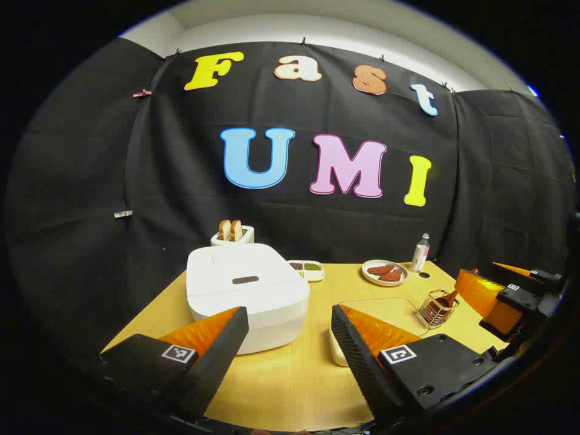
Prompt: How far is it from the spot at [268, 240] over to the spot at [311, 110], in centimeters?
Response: Best guess: 71.7 cm.

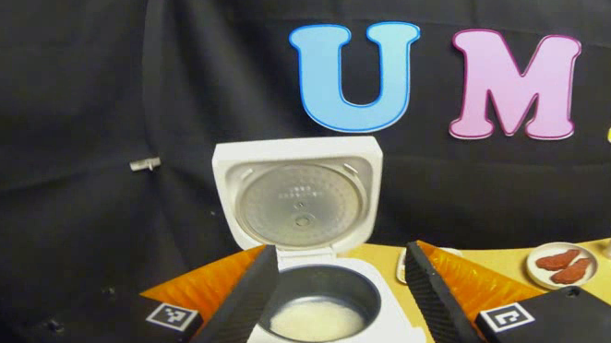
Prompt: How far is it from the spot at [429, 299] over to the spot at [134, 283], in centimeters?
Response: Best guess: 108.5 cm.

